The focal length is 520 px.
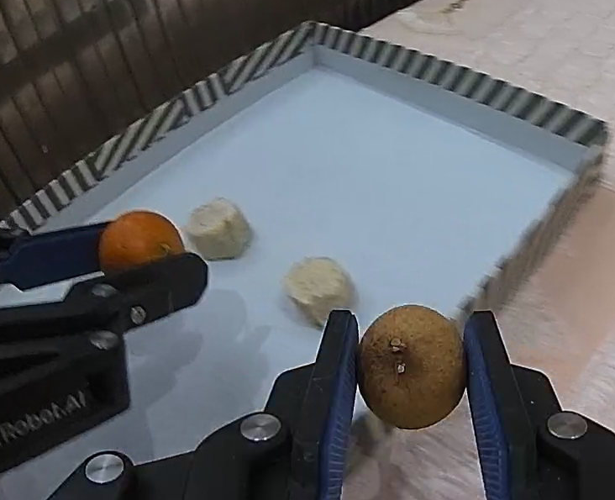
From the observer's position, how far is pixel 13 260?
0.163m

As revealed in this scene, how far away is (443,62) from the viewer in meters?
0.270

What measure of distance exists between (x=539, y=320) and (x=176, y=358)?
6.17 inches

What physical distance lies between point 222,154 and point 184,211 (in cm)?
4.9

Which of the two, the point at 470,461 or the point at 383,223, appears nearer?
the point at 470,461

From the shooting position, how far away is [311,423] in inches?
3.40

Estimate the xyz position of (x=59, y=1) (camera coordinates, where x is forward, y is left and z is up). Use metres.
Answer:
(0.360, 0.216, 0.195)

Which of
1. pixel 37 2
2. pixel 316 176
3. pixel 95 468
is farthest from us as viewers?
pixel 37 2

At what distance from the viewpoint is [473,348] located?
0.352 ft

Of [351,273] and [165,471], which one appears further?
[351,273]

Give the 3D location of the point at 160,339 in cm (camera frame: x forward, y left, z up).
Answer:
(23.3, 6.9, -4.2)

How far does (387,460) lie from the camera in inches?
6.91

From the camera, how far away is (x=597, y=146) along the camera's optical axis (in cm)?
20.3

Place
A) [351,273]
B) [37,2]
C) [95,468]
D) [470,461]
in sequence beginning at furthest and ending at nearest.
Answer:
[37,2], [351,273], [470,461], [95,468]

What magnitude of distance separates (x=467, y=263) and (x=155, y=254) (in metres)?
0.132

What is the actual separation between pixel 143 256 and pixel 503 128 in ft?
0.638

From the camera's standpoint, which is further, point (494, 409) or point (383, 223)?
point (383, 223)

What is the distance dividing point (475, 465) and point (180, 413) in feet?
0.389

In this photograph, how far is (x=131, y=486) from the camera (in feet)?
0.245

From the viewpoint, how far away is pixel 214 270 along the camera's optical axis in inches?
10.04

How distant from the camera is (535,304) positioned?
20.1 cm

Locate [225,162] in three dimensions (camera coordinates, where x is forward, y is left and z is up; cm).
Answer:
(31.0, 5.1, 5.2)

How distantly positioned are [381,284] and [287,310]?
4.3 centimetres
